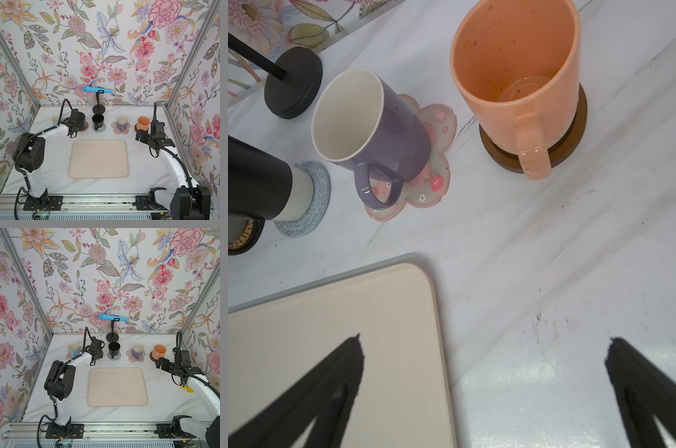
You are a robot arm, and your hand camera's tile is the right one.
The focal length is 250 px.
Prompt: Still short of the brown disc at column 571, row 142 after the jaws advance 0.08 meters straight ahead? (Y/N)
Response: Y.

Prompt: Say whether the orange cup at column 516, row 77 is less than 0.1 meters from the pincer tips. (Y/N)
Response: N.

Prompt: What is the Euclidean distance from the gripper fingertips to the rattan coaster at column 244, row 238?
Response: 0.364 meters.

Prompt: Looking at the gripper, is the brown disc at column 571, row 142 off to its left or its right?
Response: Right.

